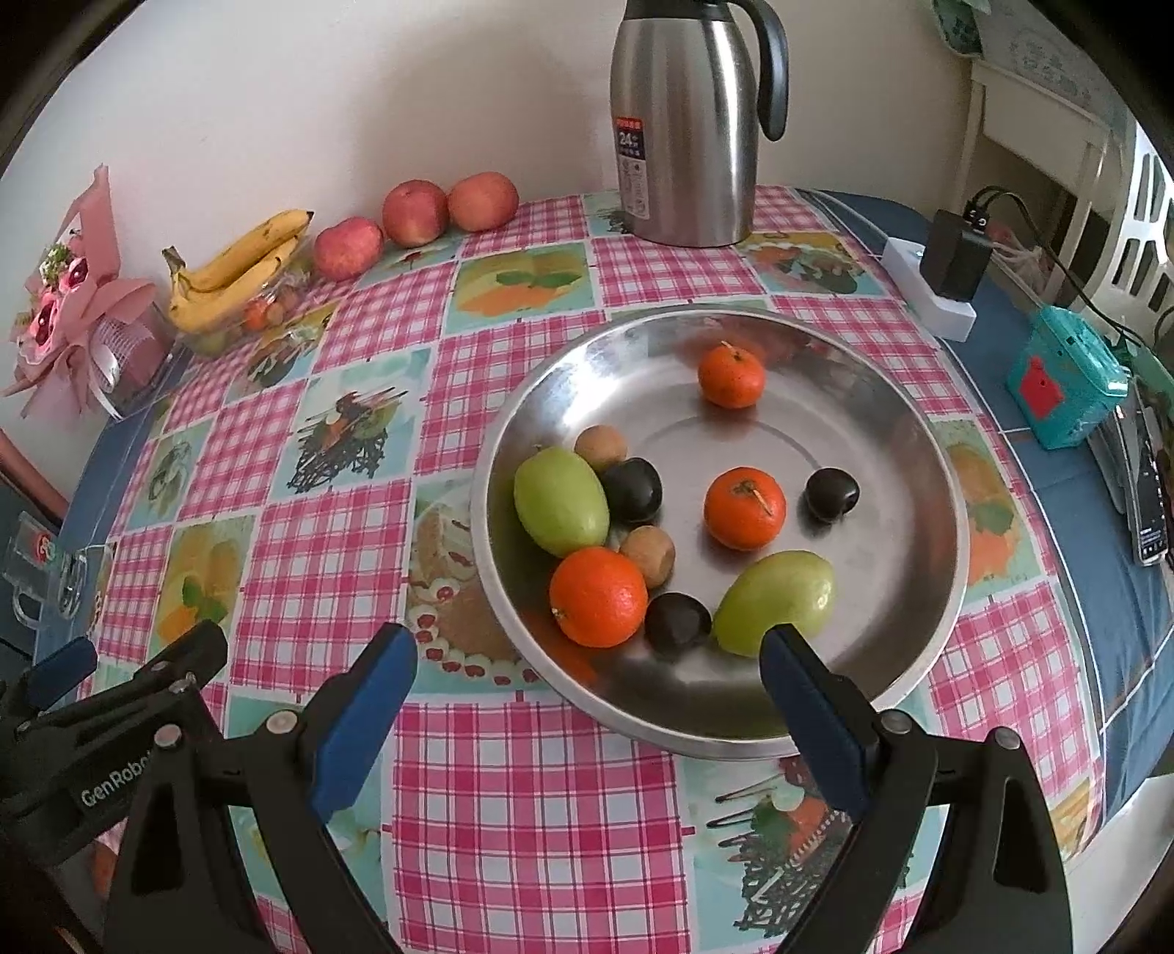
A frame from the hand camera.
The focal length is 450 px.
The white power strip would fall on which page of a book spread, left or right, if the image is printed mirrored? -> Left
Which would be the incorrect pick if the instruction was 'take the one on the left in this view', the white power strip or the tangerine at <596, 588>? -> The white power strip
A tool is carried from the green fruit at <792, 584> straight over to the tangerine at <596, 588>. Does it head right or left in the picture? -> Left
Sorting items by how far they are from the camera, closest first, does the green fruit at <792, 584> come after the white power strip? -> No
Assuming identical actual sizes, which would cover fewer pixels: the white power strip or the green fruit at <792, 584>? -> The white power strip
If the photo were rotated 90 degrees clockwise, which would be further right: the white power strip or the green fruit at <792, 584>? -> The white power strip
